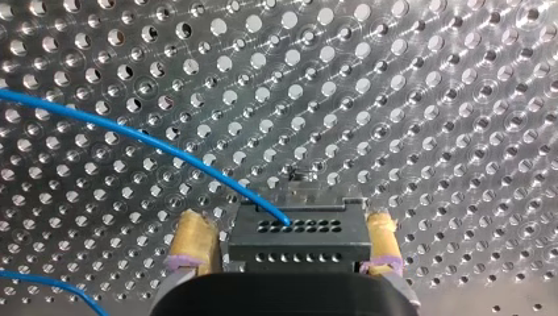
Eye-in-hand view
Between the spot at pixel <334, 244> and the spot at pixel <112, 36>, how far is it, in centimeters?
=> That's roughly 18 cm.
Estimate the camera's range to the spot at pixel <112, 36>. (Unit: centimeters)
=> It's roughly 23 cm from the lens.
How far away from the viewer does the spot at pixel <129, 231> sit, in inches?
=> It's about 11 in away.
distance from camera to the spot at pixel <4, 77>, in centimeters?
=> Maybe 24 cm.
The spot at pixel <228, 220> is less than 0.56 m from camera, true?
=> Yes.
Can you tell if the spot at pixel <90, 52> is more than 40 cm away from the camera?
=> No.
